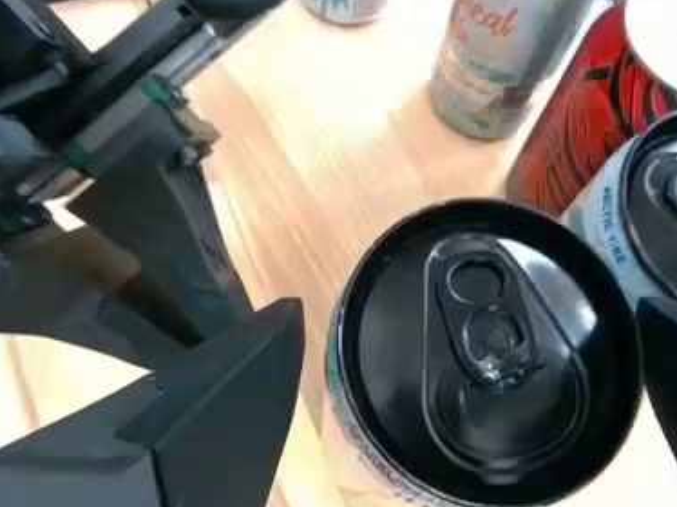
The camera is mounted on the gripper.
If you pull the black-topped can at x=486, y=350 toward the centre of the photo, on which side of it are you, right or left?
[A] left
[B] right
A
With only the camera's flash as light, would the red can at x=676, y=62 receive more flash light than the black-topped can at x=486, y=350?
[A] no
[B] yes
A
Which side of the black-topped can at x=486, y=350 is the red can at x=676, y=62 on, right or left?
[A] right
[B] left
A
